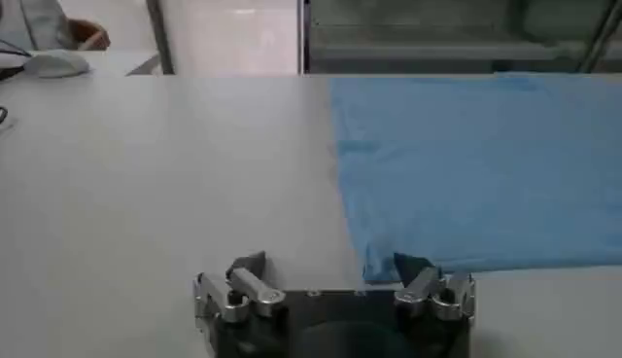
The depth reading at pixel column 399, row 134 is 40.4 cm.
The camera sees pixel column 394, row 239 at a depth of 24.8 cm.
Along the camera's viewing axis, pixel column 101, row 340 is 18.2 cm out.
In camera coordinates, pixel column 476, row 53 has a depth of 111.3 cm.
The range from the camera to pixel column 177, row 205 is 28.3 cm.
